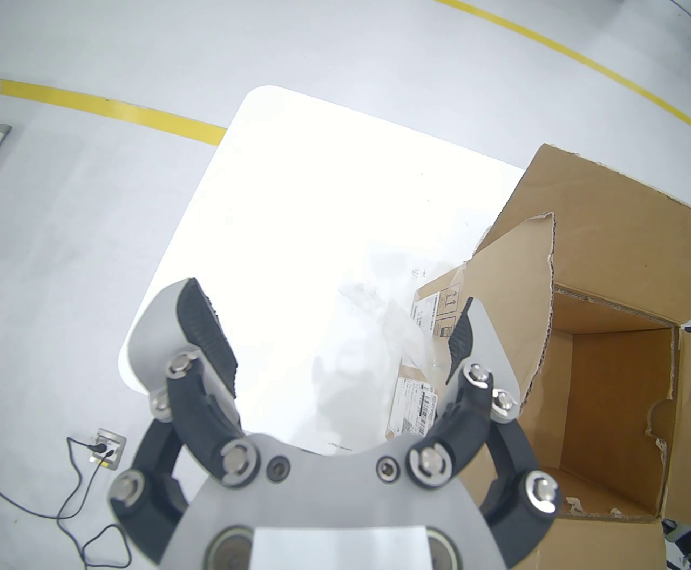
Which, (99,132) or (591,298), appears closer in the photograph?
(591,298)

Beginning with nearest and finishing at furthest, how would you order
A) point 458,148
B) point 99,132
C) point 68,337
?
point 458,148, point 68,337, point 99,132

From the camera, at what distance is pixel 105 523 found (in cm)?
80.6

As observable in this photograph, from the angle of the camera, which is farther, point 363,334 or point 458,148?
point 458,148

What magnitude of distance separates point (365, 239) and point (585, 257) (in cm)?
28.7

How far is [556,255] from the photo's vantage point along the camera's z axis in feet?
0.848

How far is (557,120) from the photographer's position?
1.354 meters

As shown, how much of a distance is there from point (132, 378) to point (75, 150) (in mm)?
1354

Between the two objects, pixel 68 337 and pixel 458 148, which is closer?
pixel 458 148

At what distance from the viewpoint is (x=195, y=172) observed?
1.106 metres

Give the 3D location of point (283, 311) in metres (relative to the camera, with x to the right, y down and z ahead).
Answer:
(-0.083, 0.038, 0.409)

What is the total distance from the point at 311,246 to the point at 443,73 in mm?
1547

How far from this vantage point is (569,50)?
1493mm

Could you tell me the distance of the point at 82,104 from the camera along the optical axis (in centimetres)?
111.9

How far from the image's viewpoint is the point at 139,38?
1215mm

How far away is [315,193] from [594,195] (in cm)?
36.8

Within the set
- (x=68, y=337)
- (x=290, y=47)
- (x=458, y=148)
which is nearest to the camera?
(x=458, y=148)

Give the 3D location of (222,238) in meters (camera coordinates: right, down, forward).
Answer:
(-0.189, -0.081, 0.424)

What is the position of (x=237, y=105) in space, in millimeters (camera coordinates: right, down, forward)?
(-470, -863, 1186)

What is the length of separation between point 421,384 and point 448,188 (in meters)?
0.361

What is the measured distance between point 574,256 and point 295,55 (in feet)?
5.270

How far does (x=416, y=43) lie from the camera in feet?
4.463

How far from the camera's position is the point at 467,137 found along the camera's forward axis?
4.155 feet
